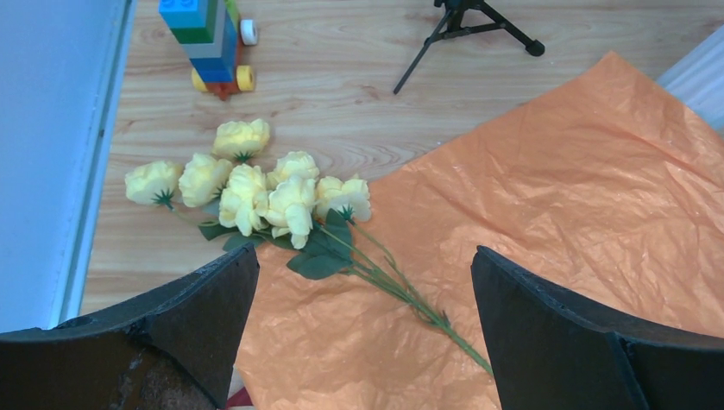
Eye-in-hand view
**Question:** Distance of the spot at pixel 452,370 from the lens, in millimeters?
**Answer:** Approx. 337 millimeters.

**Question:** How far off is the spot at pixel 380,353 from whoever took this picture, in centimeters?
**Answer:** Approx. 34.1 centimeters.

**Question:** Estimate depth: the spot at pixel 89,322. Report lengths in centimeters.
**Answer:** Approx. 7.4 centimeters.

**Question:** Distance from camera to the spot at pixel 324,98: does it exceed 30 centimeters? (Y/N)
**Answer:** Y.

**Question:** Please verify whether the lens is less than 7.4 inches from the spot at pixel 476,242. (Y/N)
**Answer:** N.

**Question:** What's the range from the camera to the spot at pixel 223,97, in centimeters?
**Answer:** Approx. 41.6 centimeters.

